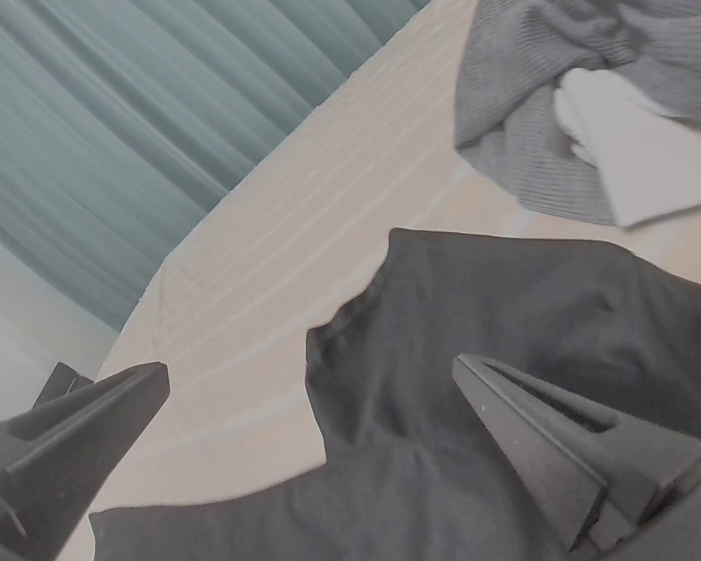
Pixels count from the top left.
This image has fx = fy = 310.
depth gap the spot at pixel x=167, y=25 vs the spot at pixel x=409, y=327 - 64.1 centimetres.
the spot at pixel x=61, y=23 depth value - 69.5 centimetres.
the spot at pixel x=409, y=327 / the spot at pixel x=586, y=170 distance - 13.5 centimetres.
